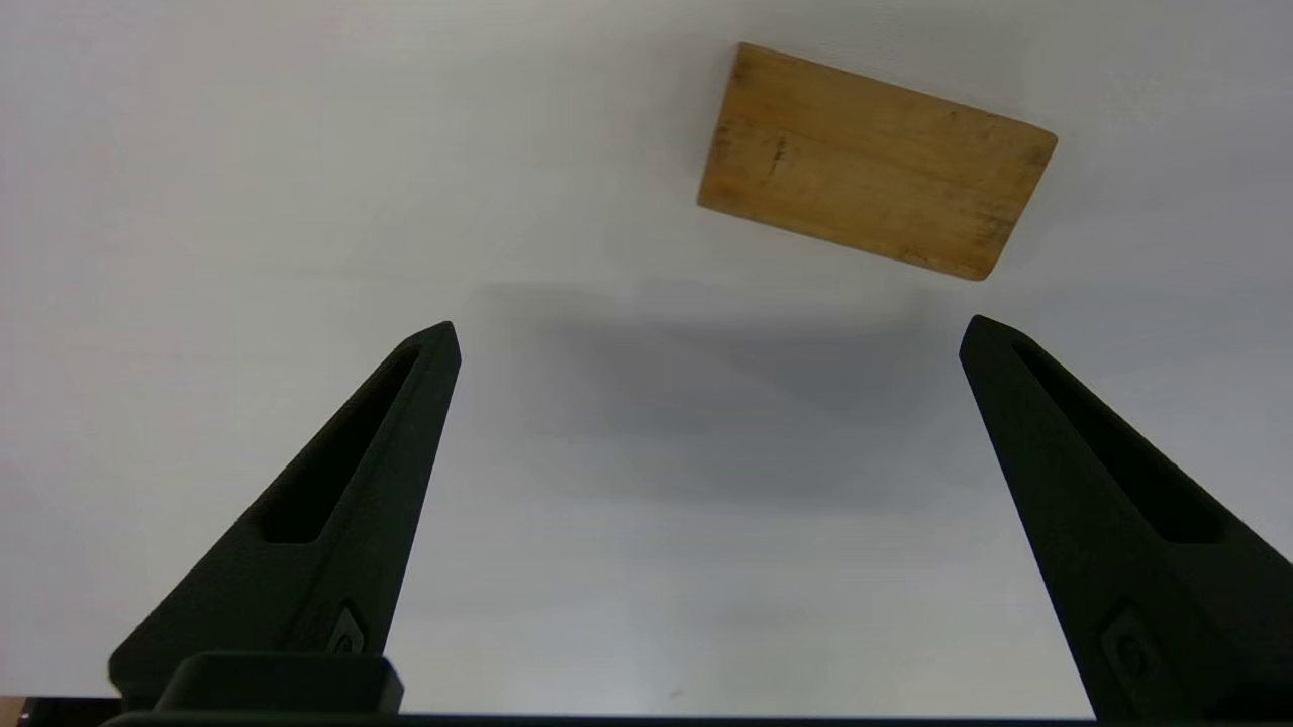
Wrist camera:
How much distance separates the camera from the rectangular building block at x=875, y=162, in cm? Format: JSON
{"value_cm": 13.4}

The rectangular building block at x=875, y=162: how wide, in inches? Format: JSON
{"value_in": 1.3}

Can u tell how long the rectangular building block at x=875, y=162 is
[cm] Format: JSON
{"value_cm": 6.6}

